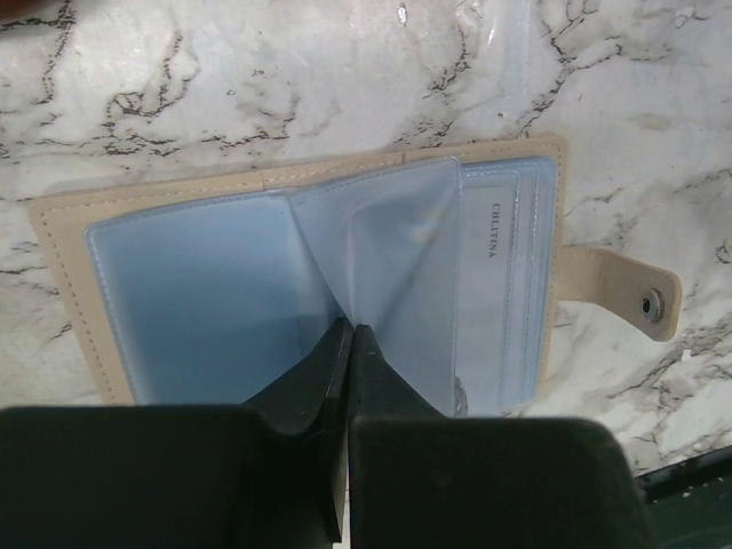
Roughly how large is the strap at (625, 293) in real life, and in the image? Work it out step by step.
Physical size ≈ 4.6 cm
Endpoints: (557, 271), (680, 312)
Apparent size = √((680 − 557)² + (312 − 271)²) = 130 px
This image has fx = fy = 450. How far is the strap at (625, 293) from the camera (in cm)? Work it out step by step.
Distance from the camera = focal length × physical size / apparent size = 450 × 4.6 / 130 = 15.9 cm
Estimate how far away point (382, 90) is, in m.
0.129
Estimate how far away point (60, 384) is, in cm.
13.4
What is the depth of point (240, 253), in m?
0.131
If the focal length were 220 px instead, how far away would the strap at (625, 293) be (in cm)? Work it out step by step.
Distance from the camera = focal length × physical size / apparent size = 220 × 4.6 / 130 = 7.8 cm
